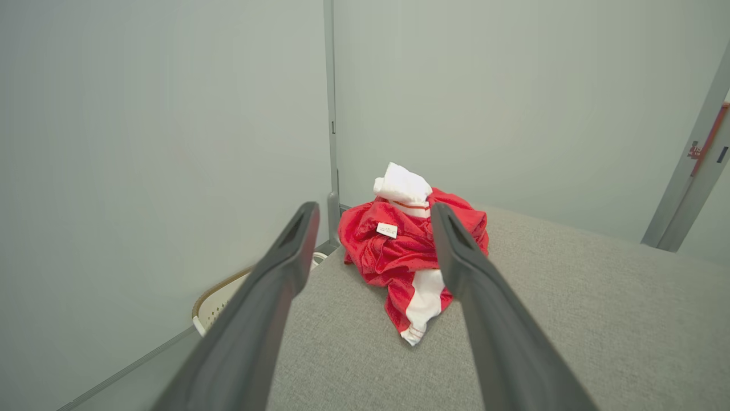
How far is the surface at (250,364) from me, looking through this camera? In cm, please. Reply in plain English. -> 5.7 centimeters or so.
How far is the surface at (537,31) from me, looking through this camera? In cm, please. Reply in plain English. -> 63.1 centimeters or so.
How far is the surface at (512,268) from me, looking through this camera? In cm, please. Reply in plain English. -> 36.3 centimeters or so.
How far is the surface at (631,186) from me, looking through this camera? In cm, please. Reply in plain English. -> 63.3 centimeters or so.
